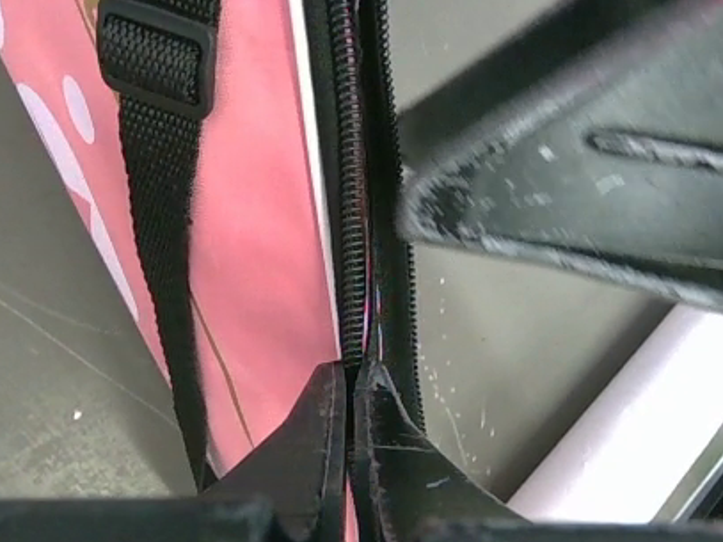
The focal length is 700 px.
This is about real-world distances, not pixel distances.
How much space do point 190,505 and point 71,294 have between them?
11.31 inches

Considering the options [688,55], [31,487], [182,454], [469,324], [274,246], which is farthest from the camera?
[469,324]

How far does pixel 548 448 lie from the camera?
16.91 inches

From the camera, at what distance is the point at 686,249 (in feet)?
0.45

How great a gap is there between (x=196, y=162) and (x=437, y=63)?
27.5 centimetres

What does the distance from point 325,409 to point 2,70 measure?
0.25 meters

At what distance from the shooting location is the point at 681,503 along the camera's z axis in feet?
1.61

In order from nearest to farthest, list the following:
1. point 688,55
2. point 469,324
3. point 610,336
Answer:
point 688,55
point 469,324
point 610,336

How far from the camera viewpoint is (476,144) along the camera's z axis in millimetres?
129

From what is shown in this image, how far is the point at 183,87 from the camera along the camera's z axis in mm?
131

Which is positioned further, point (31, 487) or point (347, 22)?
point (31, 487)

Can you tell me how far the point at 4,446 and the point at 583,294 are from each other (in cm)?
33.7

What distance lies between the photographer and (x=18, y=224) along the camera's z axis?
286 mm

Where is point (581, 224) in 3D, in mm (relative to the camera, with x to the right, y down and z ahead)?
(43, -9, 137)

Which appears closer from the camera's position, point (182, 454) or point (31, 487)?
point (31, 487)

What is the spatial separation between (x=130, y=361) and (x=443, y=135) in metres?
0.22

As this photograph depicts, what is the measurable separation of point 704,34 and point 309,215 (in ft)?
0.24

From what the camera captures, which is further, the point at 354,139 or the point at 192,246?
the point at 192,246

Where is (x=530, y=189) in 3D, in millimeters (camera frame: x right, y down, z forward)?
(32, -16, 134)

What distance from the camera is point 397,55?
37.7 cm

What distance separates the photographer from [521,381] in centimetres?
41.9

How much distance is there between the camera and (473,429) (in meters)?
0.40

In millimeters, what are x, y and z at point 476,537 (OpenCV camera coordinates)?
(5, 13, 33)
